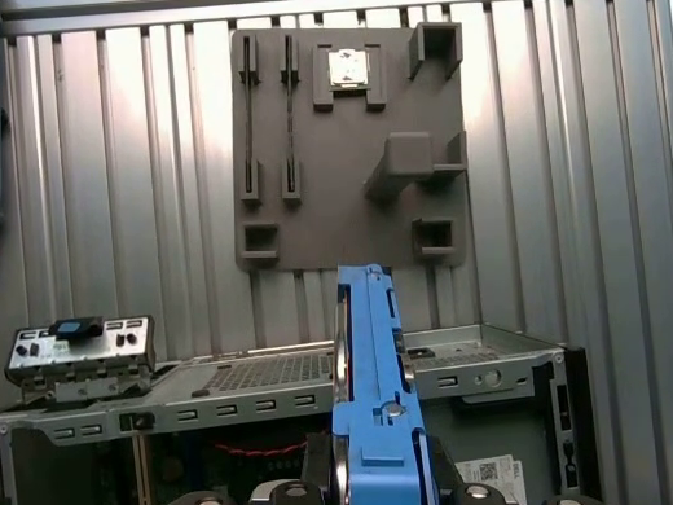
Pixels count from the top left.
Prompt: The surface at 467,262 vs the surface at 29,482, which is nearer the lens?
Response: It looks like the surface at 29,482 is nearer.

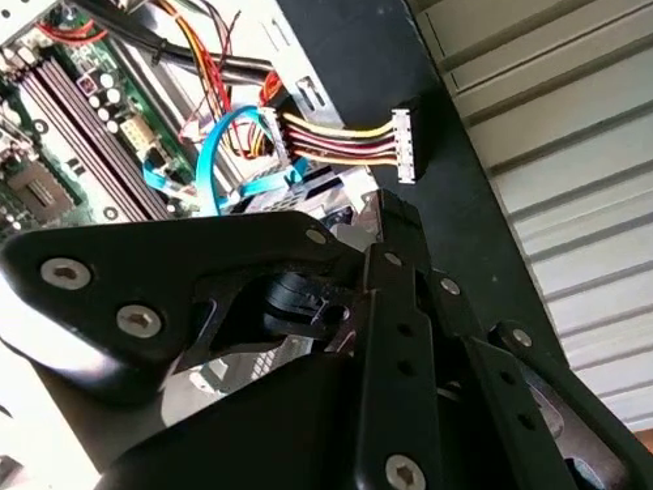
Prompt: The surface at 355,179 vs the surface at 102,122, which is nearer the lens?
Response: It looks like the surface at 355,179 is nearer.

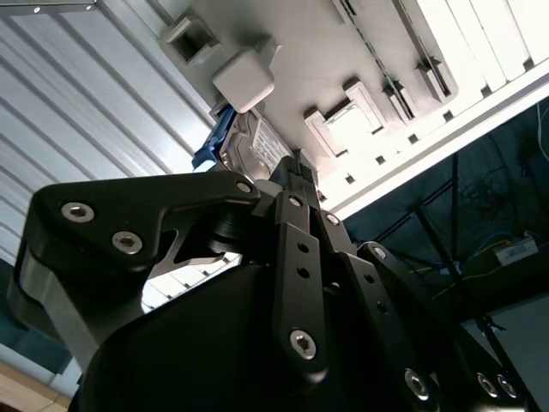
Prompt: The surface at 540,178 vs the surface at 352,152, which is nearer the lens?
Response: It looks like the surface at 352,152 is nearer.

